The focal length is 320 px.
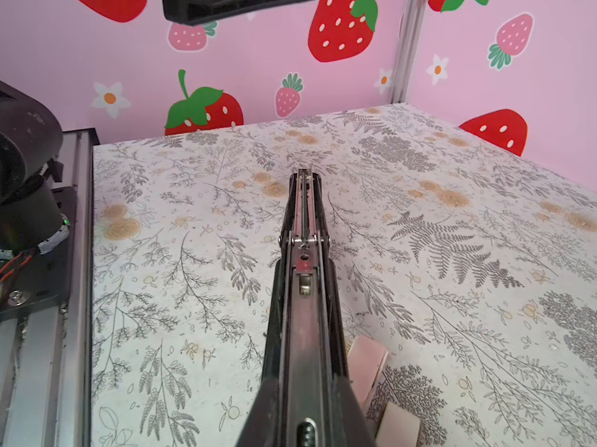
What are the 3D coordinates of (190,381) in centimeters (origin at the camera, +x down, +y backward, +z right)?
(11.4, -25.3, -8.4)

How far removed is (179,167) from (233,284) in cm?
26.2

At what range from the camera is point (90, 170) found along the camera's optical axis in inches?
19.45

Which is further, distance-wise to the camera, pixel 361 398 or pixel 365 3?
pixel 365 3

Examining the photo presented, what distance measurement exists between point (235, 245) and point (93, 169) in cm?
28.6

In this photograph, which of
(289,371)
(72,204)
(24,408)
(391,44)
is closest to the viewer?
(289,371)

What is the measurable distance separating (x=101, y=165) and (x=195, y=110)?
230mm

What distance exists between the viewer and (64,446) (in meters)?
0.219

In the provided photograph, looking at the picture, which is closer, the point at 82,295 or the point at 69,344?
the point at 69,344

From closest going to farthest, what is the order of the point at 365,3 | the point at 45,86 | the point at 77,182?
the point at 77,182 < the point at 45,86 < the point at 365,3

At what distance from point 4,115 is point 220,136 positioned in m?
0.360

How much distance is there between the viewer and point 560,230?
1.382ft

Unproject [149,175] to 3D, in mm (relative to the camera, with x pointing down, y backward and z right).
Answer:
(-70, -488, -225)

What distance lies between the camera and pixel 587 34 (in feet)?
1.635

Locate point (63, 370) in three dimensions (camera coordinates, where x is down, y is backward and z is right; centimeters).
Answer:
(10.7, -25.7, -18.4)

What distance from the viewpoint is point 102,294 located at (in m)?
0.315

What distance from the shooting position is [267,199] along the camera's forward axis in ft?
1.477

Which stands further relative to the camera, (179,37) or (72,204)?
(179,37)

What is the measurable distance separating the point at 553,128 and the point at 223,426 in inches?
27.19

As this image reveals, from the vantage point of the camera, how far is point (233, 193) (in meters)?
0.461

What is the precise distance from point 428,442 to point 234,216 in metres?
0.302

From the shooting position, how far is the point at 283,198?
45.4cm

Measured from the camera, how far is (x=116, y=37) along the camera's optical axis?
54.5 centimetres
